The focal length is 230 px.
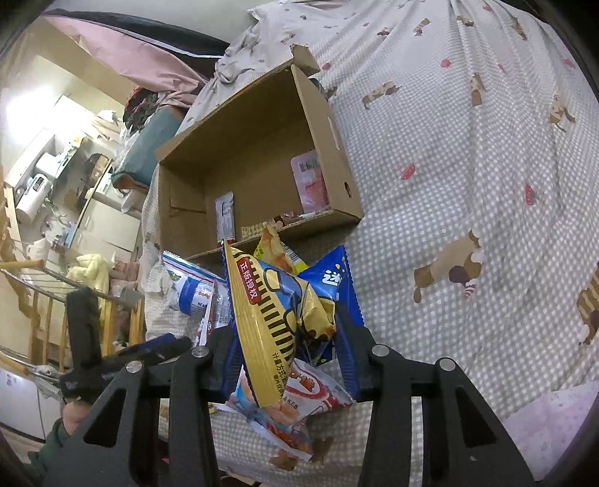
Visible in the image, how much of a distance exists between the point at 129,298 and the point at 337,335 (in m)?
1.824

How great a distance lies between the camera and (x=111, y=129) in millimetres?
2019

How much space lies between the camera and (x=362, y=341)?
82 mm

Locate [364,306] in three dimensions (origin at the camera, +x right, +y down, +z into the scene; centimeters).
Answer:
(7.0, 5.4, 20.5)

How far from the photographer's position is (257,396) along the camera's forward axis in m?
0.076

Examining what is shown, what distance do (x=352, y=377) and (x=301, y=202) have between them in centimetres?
25.1

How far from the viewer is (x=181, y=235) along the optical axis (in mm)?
356

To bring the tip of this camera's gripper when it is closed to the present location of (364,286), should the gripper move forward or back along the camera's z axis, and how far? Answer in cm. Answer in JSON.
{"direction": "forward", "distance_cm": 8.2}

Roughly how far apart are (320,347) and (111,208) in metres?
3.014

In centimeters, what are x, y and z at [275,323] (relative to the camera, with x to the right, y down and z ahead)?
(-0.6, 3.0, 9.0)

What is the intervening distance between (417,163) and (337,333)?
21.8 cm

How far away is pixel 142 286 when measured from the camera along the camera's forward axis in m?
0.536

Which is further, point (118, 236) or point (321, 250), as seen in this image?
point (118, 236)

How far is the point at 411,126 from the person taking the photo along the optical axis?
0.756 feet

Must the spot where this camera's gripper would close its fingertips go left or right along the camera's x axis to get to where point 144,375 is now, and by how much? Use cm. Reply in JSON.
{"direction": "left", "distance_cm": 5.2}

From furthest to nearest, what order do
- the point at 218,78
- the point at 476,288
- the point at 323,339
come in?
the point at 218,78 > the point at 476,288 > the point at 323,339

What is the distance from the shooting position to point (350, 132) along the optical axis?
300mm

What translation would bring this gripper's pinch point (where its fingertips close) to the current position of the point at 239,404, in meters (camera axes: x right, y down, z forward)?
(-0.043, 0.091, 0.025)

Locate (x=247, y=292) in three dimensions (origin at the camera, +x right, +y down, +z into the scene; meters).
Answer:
(-0.017, 0.017, 0.090)

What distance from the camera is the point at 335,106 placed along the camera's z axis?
1.101ft

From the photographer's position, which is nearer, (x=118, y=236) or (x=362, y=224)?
(x=362, y=224)

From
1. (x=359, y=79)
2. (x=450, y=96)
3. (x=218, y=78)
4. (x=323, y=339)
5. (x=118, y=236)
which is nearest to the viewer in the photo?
(x=323, y=339)

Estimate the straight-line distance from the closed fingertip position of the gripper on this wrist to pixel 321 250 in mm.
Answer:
135

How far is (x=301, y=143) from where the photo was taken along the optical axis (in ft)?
0.992

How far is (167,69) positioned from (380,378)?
1.408 metres

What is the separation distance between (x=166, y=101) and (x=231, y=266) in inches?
41.57

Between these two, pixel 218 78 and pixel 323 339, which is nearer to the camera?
pixel 323 339
